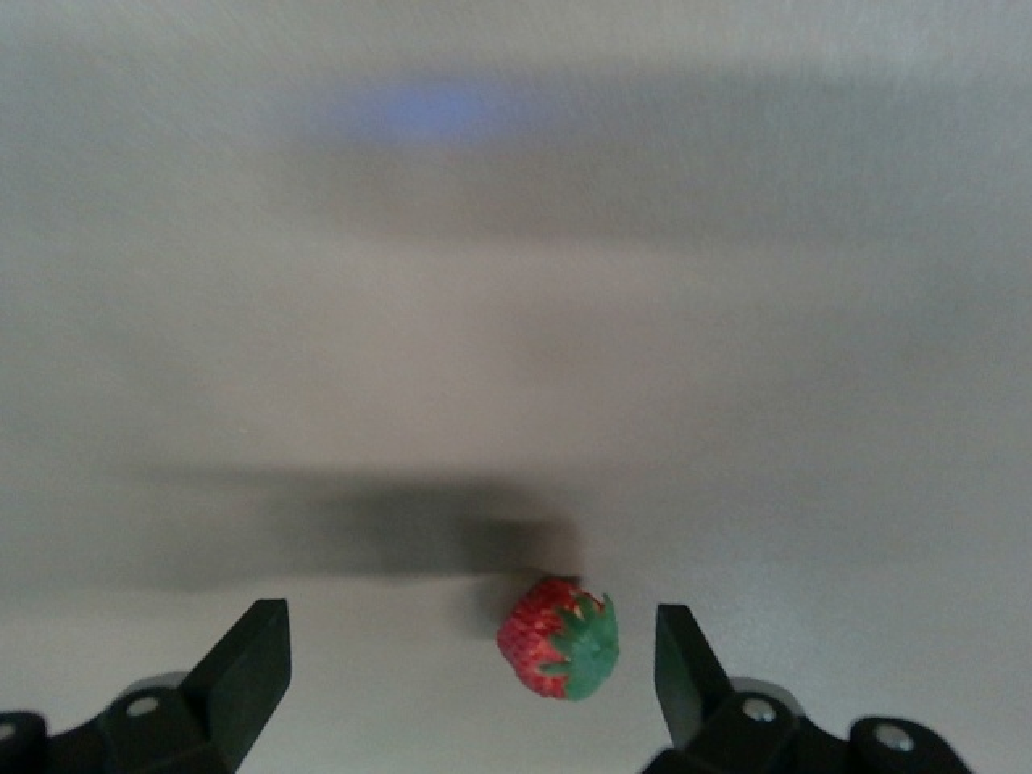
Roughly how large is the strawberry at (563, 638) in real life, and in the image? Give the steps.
Actual size: about 3.1 cm
Edges: (515, 606), (610, 669)
Size in the image = sqrt((610 - 515)^2 + (669 - 606)^2) = 114 px
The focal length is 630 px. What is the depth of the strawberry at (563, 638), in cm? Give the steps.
Distance = focal length * actual size / size in the image = 630 * 3.1 / 114 = 17.1 cm
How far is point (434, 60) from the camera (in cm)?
12.0
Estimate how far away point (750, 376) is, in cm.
16.1
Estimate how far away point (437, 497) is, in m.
0.170
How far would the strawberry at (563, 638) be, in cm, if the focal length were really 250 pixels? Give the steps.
Distance = focal length * actual size / size in the image = 250 * 3.1 / 114 = 6.8 cm
